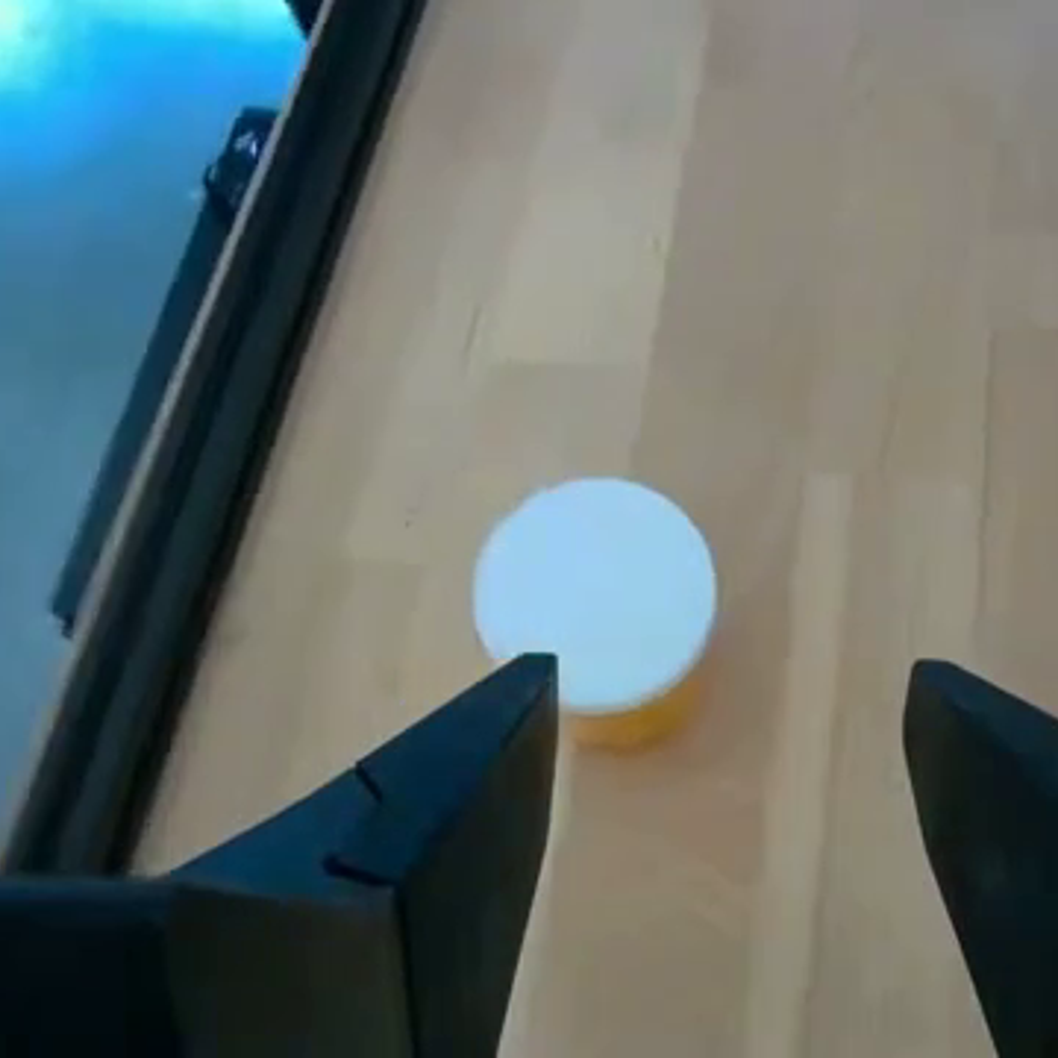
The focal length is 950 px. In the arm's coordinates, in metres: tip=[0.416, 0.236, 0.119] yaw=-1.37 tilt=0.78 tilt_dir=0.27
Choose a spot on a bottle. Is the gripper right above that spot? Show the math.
Bottle: pixel (598, 606)
Going straight down, the gripper lands at: (730, 841)
Gap right in the image ≈ -0.023 m
Gap up in the image ≈ 0.032 m
Image right, in the arm's axes = (cos(yaw), sin(yaw)) = (cos(-1.37), sin(-1.37)) = (0.199, -0.980)
Image up, in the arm's axes = (-sin(yaw), cos(yaw)) = (0.980, 0.199)
Move = gap right × image right + gap up × image up = -0.023 × (0.199, -0.980) + 0.032 × (0.980, 0.199) = (0.027, 0.029) m
New position = tip + move = (0.416, 0.236) + (0.027, 0.029) = (0.443, 0.265) m
Distance to move = √(0.027² + 0.029²) = 0.040 m
Lined up (within 0.02 m)? 0.040 ≥ 0.02, so no
